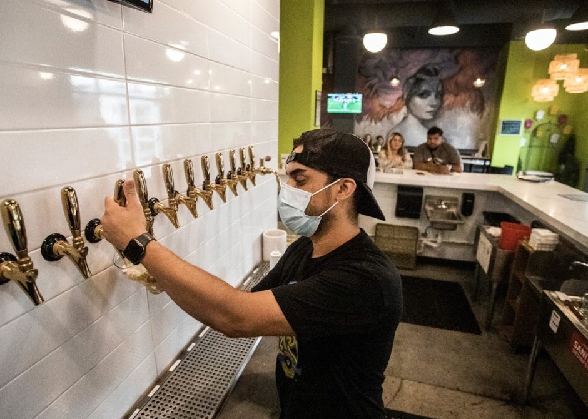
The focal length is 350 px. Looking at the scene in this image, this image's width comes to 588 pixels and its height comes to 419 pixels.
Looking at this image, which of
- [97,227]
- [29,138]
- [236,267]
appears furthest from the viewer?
[236,267]

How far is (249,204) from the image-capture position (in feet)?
6.40

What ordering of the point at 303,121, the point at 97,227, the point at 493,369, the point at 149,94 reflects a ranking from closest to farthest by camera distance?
the point at 97,227 < the point at 149,94 < the point at 493,369 < the point at 303,121

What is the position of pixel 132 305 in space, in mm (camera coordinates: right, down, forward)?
(-517, 308, 1114)

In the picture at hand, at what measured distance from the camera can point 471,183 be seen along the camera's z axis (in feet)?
11.6

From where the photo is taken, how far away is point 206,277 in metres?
0.85

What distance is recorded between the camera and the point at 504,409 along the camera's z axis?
6.58ft

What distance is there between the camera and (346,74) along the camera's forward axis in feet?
25.8

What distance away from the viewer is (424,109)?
9.56 metres

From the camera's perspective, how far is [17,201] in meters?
0.72

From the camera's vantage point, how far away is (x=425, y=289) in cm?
349

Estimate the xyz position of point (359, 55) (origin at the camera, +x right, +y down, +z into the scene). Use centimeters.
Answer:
(178, -418, 942)

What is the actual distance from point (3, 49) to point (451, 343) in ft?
9.65

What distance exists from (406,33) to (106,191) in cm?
931

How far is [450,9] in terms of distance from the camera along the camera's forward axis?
413 centimetres

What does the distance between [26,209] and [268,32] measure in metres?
1.70

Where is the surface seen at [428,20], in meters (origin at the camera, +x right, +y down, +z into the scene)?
(2.29, -3.23, 5.90)

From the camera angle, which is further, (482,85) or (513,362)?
(482,85)

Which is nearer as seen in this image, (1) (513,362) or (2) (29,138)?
(2) (29,138)

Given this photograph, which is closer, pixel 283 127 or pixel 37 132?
pixel 37 132

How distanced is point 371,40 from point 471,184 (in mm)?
2218

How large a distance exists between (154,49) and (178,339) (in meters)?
1.06

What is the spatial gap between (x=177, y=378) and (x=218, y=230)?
2.05 ft
